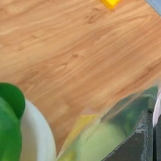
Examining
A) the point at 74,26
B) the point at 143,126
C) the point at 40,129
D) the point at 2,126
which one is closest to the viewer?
the point at 143,126

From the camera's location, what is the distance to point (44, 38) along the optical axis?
0.581 meters

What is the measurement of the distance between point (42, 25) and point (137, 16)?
0.223 metres

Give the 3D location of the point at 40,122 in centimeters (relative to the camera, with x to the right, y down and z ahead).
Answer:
(-4.2, 4.7, 33.9)

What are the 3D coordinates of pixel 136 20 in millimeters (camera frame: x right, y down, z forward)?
(132, -142, 664)

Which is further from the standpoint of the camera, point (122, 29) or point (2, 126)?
point (122, 29)

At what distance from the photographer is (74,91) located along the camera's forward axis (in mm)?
538

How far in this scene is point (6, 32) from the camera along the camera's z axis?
57.1cm

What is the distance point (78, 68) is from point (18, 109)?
253 millimetres

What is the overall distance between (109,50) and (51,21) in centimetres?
12.6

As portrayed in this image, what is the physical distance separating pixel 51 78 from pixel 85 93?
66 millimetres

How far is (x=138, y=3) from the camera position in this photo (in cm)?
69.6

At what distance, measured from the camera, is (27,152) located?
0.345m

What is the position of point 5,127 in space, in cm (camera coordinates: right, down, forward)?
(-7.1, 4.7, 31.2)

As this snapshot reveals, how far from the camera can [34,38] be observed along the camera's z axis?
577 millimetres

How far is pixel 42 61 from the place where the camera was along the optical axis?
1.823 ft

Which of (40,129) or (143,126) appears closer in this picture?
(143,126)

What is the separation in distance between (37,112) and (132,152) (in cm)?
26.5

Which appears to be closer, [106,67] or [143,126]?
[143,126]

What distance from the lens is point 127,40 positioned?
0.628 metres

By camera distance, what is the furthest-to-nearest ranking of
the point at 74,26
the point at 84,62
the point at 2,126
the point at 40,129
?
the point at 74,26, the point at 84,62, the point at 40,129, the point at 2,126

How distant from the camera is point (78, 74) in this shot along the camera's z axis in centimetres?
55.7

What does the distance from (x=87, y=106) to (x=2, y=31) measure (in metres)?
0.207
